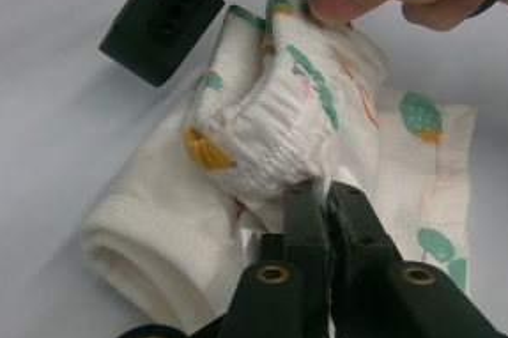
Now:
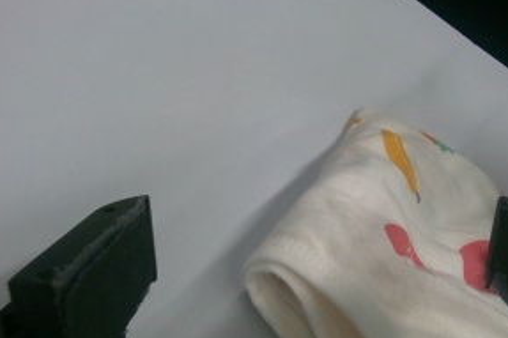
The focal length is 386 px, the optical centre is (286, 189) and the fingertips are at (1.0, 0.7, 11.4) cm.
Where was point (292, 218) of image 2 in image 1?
[120, 175]
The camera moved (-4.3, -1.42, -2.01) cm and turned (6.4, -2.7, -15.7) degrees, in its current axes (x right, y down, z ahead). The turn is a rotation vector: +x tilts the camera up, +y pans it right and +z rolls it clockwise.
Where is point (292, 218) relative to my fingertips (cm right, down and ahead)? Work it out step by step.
In image 1: (120, 175)
Lens distortion: small
With the camera's turn undone = (120, 175) rotated by (-6.4, 2.7, 15.7) degrees = (145, 176)
Disparity in x = 145 − 292 = -147 px
Pixels from centre = 145 − 286 = -141 px
Depth = (focal length × move right − pixels from centre × move ahead) / disparity = (386 × (-4.3) − (-141) × (-2.01)) / (-147) = (-1659.8 − 283.41) / (-147) = -1943.21 / (-147) = 13.2 cm
Right of the camera = (x − centre x) × depth / focal length = (292 − 286) × 13.2 / 386 = 0.2 cm
Down from the camera = (y − centre y) × depth / focal length = (218 − 189) × 13.2 / 386 = 1.0 cm
From the fingertips = (right, down, depth) − fingertips = (0.2, 1.0, 13.2) − (1.0, 0.7, 11.4) = (-0.8, 0.3, 1.8) cm
Between the fingers? no
